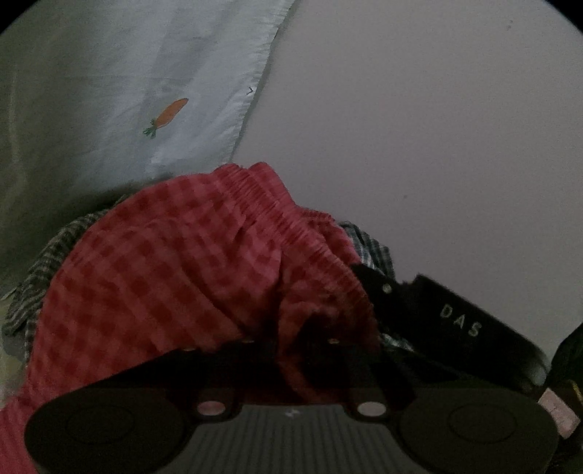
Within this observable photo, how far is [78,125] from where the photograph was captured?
0.522ft

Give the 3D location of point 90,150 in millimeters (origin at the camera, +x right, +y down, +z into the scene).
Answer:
(-194, -102, 190)

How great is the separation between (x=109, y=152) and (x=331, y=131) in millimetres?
237

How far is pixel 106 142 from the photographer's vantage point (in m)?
0.199

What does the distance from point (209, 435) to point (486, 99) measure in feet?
0.947

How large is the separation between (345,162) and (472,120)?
5.62 inches

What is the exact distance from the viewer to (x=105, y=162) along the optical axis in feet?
0.707

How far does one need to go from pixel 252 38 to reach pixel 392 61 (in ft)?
0.527

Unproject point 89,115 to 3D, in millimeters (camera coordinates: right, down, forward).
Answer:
(-179, -124, 162)

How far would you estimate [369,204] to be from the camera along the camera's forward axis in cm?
27.6

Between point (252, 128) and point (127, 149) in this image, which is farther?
point (252, 128)

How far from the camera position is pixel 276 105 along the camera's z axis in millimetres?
301

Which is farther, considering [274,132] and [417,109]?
[274,132]

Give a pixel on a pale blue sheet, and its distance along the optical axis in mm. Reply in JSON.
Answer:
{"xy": [145, 73], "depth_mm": 179}

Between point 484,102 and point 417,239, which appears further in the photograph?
point 417,239

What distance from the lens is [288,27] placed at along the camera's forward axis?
0.246m

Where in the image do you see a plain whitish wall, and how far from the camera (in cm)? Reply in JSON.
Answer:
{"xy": [419, 127], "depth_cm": 21.8}

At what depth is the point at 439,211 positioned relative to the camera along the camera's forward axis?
9.18 inches

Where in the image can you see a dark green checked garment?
(40, 270)

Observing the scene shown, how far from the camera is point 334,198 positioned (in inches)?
11.77
